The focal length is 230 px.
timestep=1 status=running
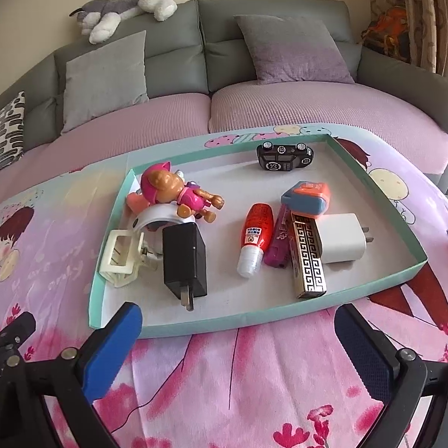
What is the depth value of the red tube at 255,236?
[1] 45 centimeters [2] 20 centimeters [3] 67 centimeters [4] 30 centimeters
2
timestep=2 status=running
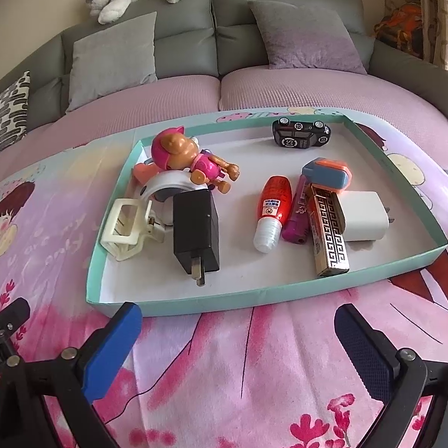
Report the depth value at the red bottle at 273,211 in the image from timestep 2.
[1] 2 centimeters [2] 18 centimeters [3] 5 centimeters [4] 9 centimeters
2
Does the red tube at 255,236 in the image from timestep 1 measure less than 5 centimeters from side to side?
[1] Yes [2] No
1
